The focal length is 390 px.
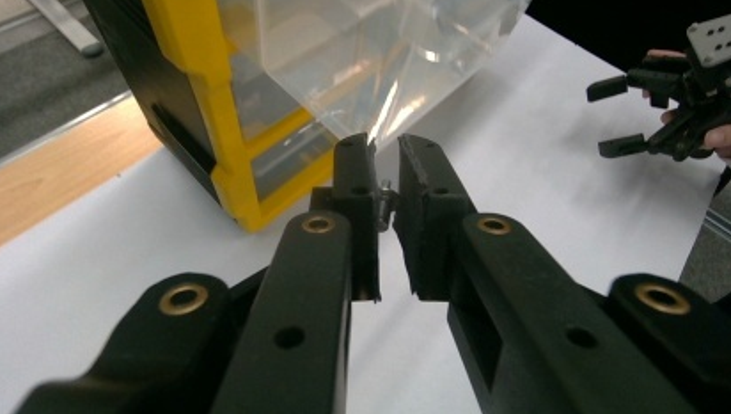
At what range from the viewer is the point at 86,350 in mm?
301

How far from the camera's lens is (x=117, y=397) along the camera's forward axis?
0.04 meters

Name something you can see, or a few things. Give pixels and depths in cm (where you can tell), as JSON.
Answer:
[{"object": "organizer", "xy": [208, 125], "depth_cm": 23.2}, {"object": "clear drawer", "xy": [377, 52]}]

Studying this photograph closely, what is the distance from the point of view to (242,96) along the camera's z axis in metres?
0.23

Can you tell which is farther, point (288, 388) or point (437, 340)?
point (437, 340)

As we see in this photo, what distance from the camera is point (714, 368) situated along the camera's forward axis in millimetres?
51

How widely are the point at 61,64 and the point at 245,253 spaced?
4.419 feet

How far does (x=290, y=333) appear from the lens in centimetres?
5.6

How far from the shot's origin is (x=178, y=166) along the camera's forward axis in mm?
393

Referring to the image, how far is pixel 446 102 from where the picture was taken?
491 mm

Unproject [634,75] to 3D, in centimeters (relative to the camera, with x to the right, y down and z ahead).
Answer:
(30.4, -14.9, 43.4)

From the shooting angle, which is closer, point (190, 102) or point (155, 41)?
point (155, 41)

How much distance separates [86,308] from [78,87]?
3.985 feet

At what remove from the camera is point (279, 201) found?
1.194 ft

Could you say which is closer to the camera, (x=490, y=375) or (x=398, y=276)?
(x=490, y=375)

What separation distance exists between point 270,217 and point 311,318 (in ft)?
1.04

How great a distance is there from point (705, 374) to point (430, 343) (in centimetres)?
31.1

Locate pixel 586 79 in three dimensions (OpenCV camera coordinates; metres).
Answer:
(0.322, -0.187, 0.560)
